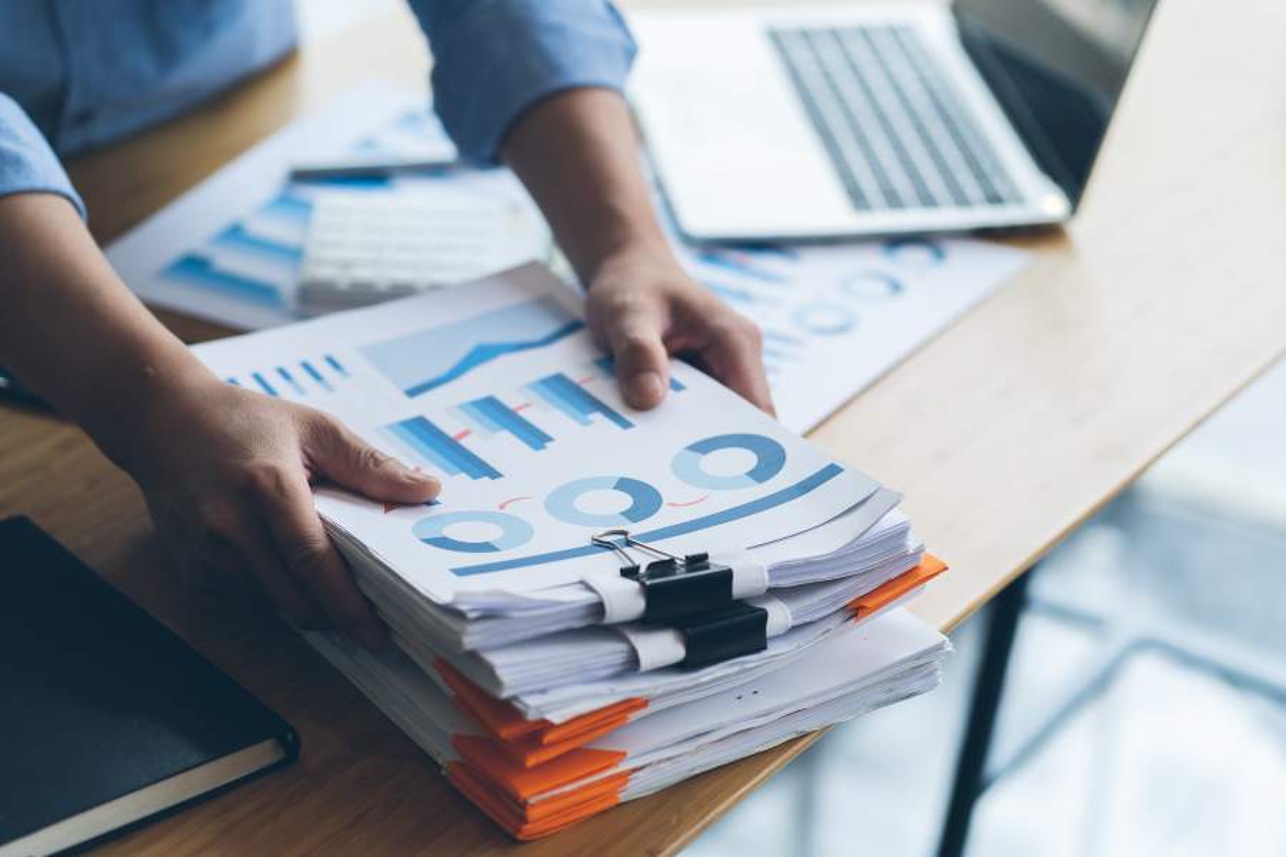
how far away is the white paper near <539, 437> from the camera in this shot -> About 101.2 cm.
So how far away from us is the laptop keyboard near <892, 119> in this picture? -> About 145.6 cm.
